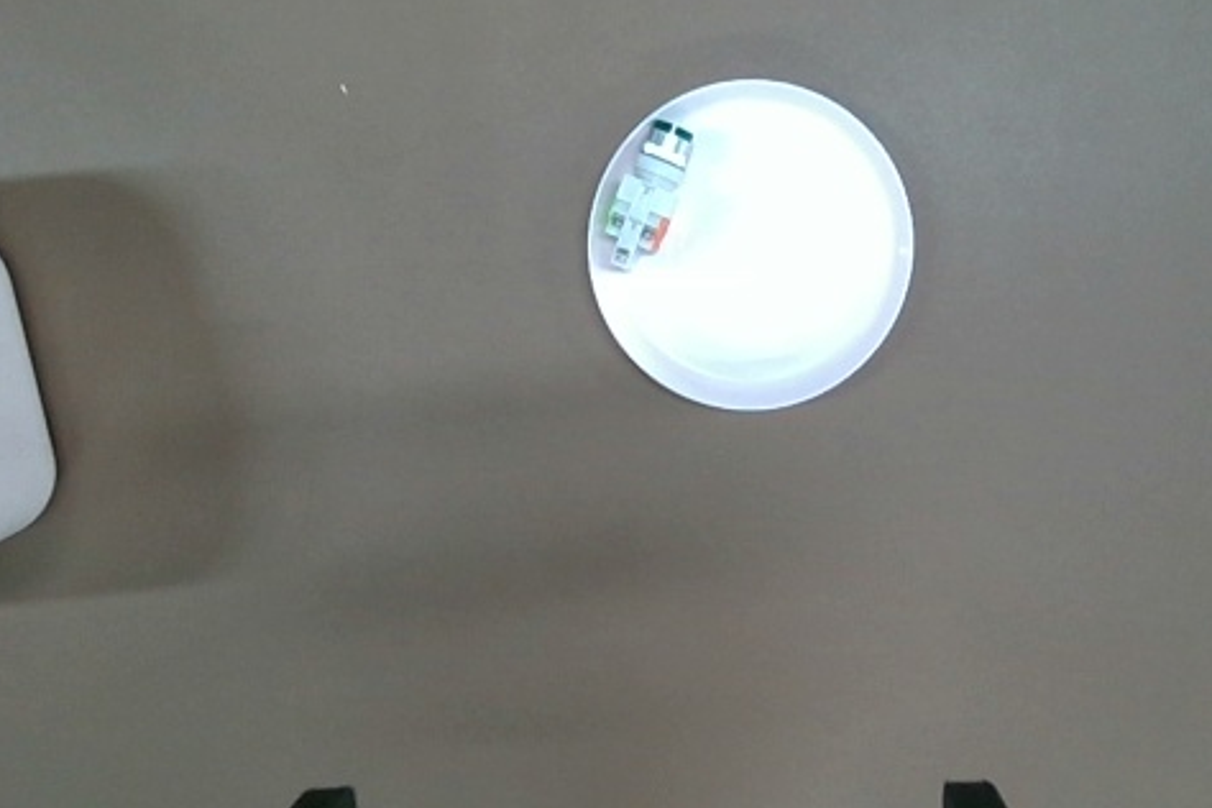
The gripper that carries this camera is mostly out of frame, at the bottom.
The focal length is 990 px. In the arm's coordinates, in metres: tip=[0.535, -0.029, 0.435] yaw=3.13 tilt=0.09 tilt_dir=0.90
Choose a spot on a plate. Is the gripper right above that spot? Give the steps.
Plate: pixel (770, 287)
Spot straight below the gripper: (730, 409)
Offset right in the image ≈ 0.023 m
Offset up in the image ≈ 0.071 m
Image right, in the arm's axes = (cos(yaw), sin(yaw)) = (cos(3.13), sin(3.13)) = (-1.000, 0.012)
Image up, in the arm's axes = (-sin(yaw), cos(yaw)) = (-0.012, -1.000)
Move = offset right × image right + offset up × image up = 0.023 × (-1.000, 0.012) + 0.071 × (-0.012, -1.000) = (-0.024, -0.071) m
Goal = tip + move = (0.535, -0.029) + (-0.024, -0.071) = (0.511, -0.100) m
Distance to move = √((-0.024)² + (-0.071)²) = 0.075 m
Lined up (within 0.02 m)? 0.075 ≥ 0.02, so no
